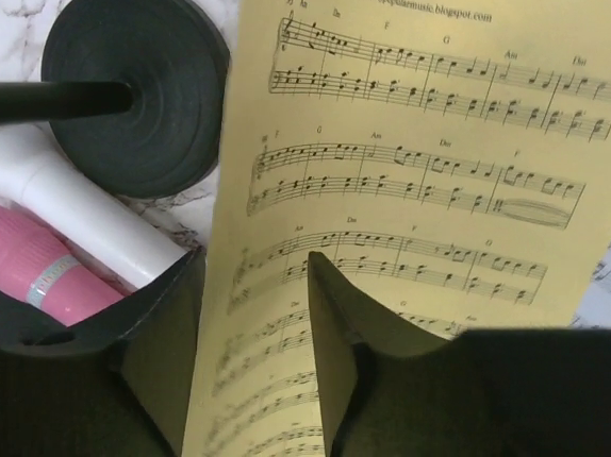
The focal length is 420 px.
Would moving the yellow sheet-music page at column 418, row 117 a bit to the right, as the camera sees it, bring it sideways closer to the white microphone at column 14, row 162?
no
If this picture were rotated 180 degrees, would the yellow sheet-music page at column 418, row 117 end up to the right or left of the white microphone at column 14, row 162?
left
